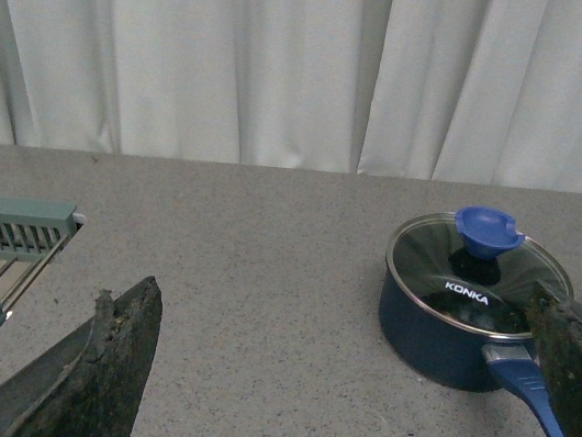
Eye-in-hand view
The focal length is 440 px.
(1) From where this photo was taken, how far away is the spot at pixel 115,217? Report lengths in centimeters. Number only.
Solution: 59.6
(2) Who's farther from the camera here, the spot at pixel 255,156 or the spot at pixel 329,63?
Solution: spot at pixel 255,156
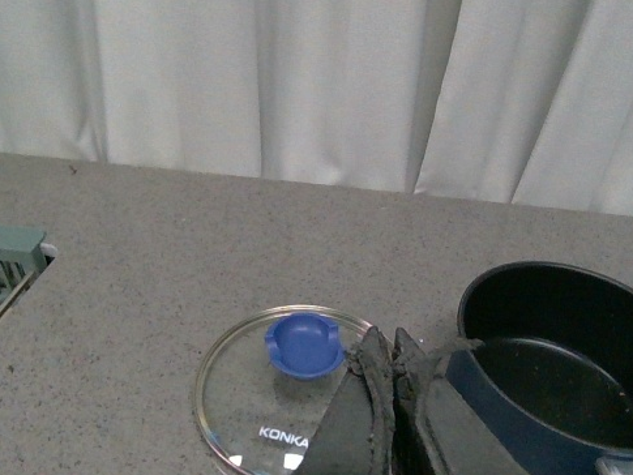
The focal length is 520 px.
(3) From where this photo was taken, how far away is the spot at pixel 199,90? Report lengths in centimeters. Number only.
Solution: 61.5
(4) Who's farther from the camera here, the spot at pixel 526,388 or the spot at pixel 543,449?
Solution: spot at pixel 526,388
